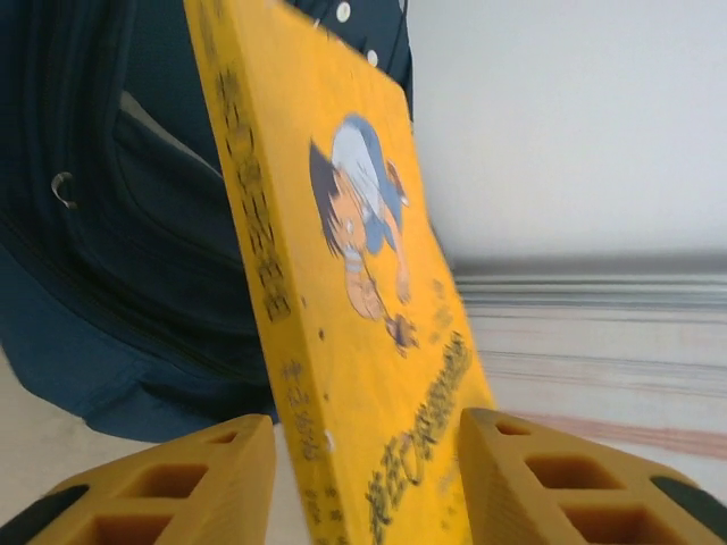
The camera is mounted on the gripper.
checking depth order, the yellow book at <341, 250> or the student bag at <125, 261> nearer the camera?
the yellow book

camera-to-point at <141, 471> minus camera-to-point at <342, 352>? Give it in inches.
-2 in

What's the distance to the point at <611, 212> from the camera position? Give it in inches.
28 in

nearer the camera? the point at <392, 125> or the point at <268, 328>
the point at <268, 328>

